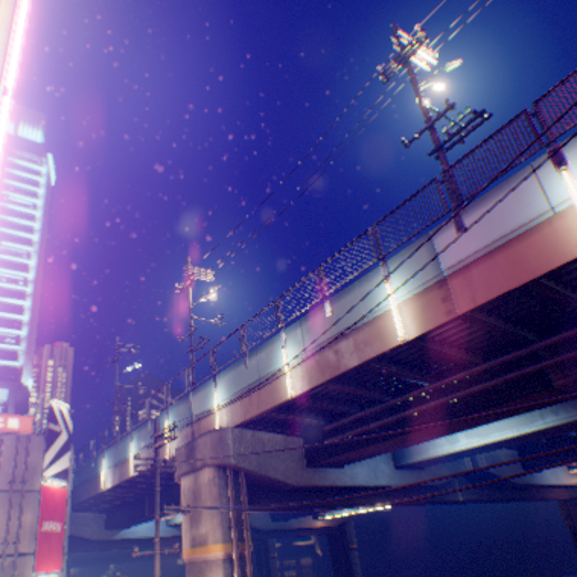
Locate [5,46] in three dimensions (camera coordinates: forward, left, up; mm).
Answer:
(6456, 3890, 3291)

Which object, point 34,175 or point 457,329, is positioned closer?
point 457,329

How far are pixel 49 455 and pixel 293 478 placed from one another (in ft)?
49.1

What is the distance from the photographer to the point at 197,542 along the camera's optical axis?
18.3m

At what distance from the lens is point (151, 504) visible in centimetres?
3167

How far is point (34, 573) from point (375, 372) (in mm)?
20380

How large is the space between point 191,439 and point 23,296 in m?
44.5

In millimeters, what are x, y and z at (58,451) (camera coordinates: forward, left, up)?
(26707, 13468, -9528)

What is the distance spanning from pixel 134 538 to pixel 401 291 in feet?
121

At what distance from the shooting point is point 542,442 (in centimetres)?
2970

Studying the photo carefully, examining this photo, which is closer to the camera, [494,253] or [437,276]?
[494,253]

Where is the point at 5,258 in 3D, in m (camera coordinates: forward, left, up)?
(57.06, 35.11, 3.68)

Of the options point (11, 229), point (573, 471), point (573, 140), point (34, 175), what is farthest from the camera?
point (34, 175)

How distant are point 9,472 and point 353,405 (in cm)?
1839

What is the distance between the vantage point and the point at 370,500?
77.9 feet

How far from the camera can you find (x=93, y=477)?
31.9m

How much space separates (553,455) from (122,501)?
94.1 feet

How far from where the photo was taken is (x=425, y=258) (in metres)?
13.6

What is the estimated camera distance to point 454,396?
15.5 metres

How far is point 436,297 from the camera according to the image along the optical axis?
13076 millimetres

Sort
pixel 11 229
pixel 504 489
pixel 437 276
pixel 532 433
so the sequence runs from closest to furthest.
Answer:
pixel 437 276, pixel 532 433, pixel 504 489, pixel 11 229

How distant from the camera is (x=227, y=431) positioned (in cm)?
1897

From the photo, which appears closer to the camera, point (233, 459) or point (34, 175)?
point (233, 459)
